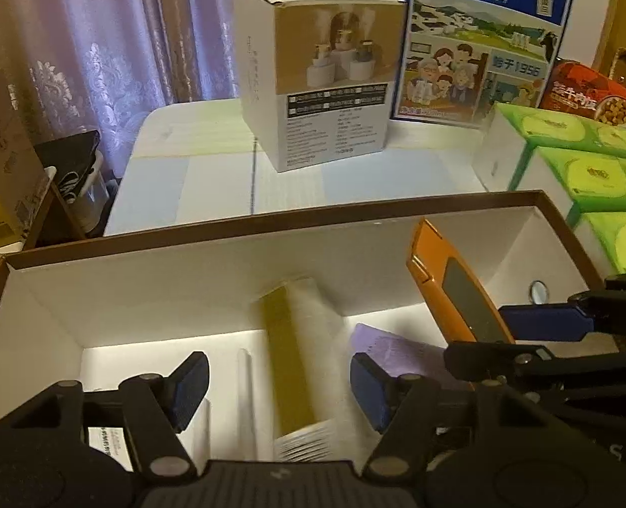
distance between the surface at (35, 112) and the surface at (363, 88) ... 146.0 centimetres
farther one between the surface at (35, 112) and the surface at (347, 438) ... the surface at (35, 112)
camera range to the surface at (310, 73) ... 31.3 centimetres
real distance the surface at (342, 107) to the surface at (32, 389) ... 35.5 centimetres
